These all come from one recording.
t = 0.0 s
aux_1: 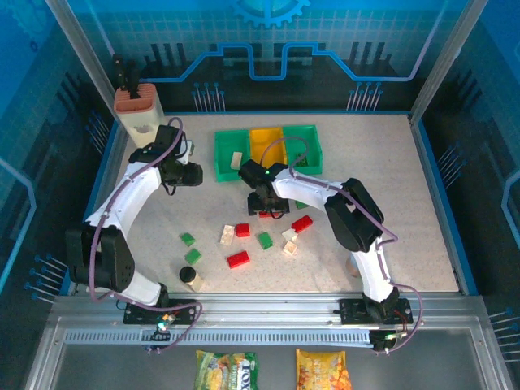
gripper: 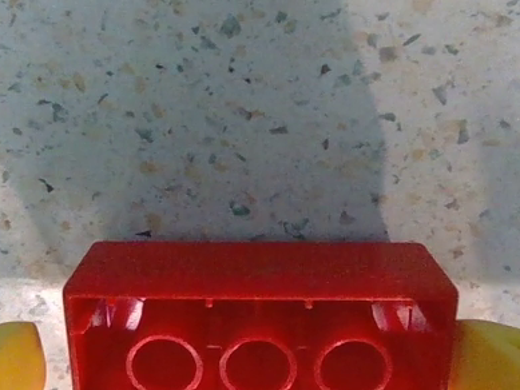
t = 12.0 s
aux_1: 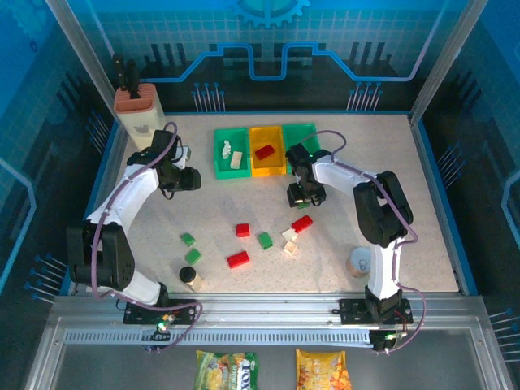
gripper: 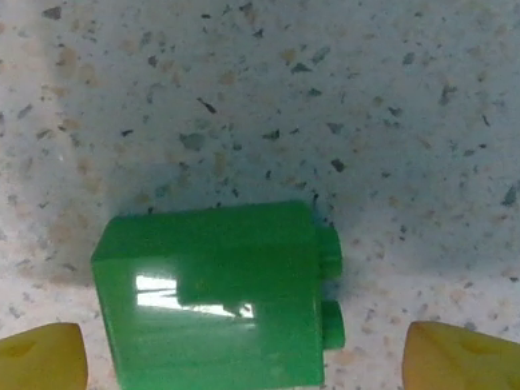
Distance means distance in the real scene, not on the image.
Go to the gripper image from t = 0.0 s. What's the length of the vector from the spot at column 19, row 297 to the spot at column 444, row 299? about 84 mm
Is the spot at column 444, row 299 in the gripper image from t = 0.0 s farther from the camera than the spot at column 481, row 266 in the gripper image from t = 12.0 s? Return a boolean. false
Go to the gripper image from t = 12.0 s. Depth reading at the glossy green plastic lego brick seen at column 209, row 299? about 91 mm
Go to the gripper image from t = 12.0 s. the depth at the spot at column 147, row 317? about 92 mm
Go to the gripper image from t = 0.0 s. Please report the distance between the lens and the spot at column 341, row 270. about 94 mm
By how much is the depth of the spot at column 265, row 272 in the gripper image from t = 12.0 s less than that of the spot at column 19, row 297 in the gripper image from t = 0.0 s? 21 mm
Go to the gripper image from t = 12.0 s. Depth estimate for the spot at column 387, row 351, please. about 118 mm
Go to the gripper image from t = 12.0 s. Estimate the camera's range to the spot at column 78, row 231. about 102 mm
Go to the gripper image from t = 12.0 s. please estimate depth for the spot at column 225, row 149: about 96 mm
